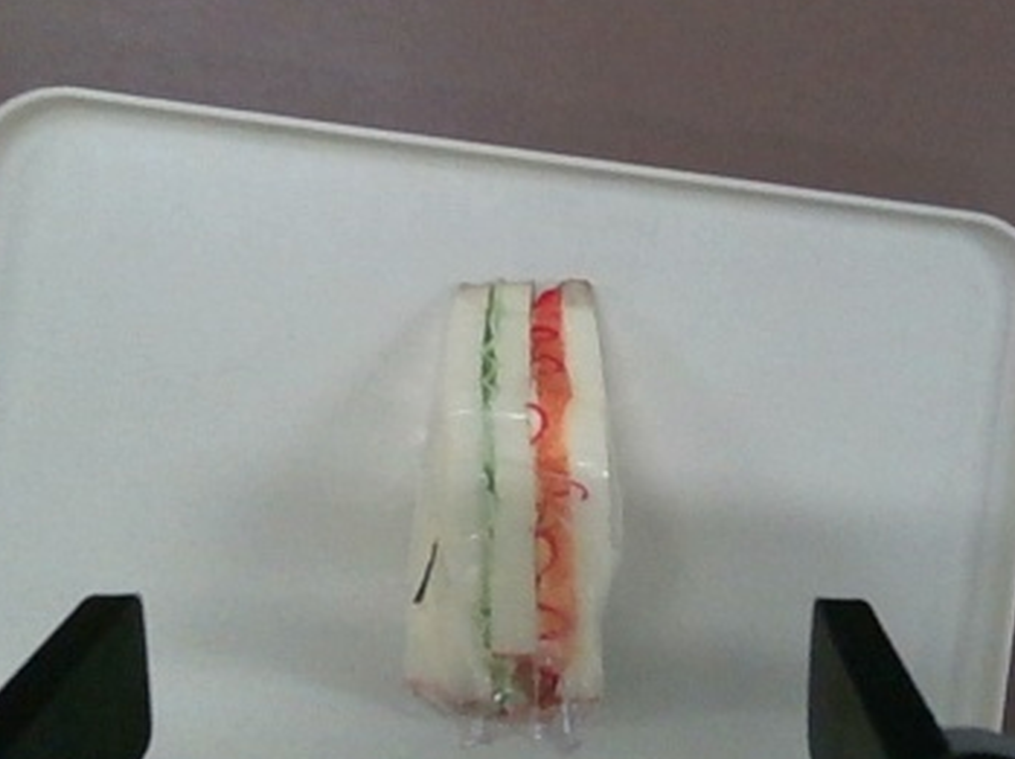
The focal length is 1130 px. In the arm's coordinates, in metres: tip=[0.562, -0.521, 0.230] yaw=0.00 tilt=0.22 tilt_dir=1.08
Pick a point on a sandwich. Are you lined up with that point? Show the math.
Sandwich: pixel (516, 507)
Where the gripper would land: (465, 439)
Gap right in the image ≈ 0.014 m
Gap up in the image ≈ -0.019 m
Image right, in the arm's axes = (cos(yaw), sin(yaw)) = (cos(0.00), sin(0.00)) = (1.000, 0.000)
Image up, in the arm's axes = (-sin(yaw), cos(yaw)) = (0.000, 1.000)
Move = gap right × image right + gap up × image up = 0.014 × (1.000, 0.000) + (-0.019) × (0.000, 1.000) = (0.014, -0.019) m
Target = tip + move = (0.562, -0.521) + (0.014, -0.019) = (0.576, -0.540) m
Distance to move = √(0.014² + (-0.019)²) = 0.024 m
Lined up (within 0.02 m)? 0.024 ≥ 0.02, so no
